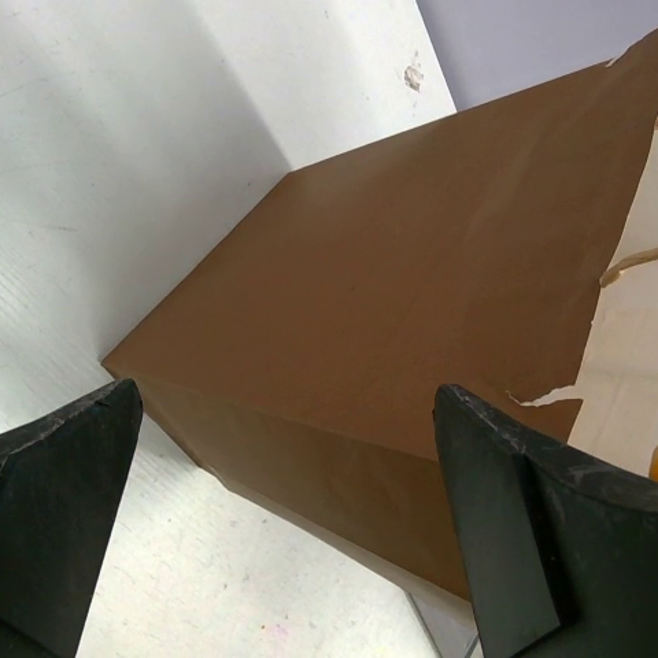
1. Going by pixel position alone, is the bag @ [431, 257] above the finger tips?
yes
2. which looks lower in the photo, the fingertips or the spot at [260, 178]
the fingertips
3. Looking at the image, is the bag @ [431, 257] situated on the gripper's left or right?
right
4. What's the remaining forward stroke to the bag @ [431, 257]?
roughly 8.7 cm
